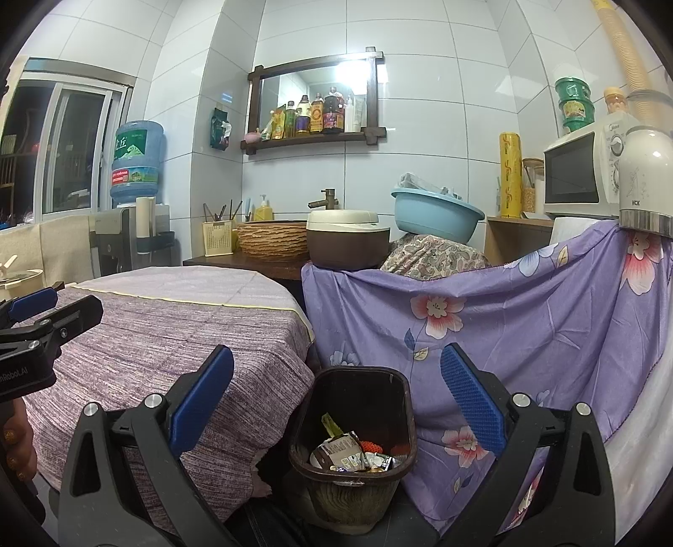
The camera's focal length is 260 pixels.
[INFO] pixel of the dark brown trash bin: (x=353, y=467)
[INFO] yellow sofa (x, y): can't see any yellow sofa
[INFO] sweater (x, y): not in this picture
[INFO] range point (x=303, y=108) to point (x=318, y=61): 0.322 m
